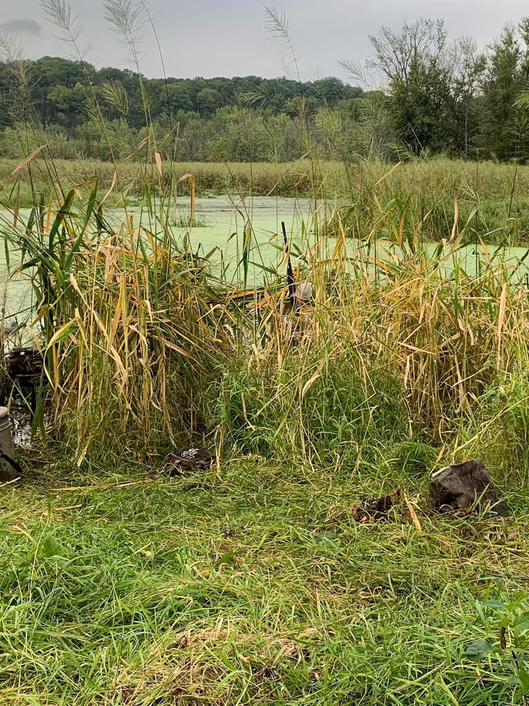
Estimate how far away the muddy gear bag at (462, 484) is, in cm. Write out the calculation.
Opposite edges: (427, 504), (506, 504)
True span: about 34.3 cm
Apparent span = 506 - 427 = 79 px
Focal length: about 750 px
Distance = focal length * true span / apparent span = 750 * 34.3 / 79 = 325.6 cm
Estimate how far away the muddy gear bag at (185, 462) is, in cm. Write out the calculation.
Opposite edges: (162, 468), (214, 458)
True span: about 27.0 cm
Apparent span = sqrt((214 - 162)^2 + (468 - 458)^2) = 53 px
Distance = focal length * true span / apparent span = 750 * 27.0 / 53 = 382.1 cm
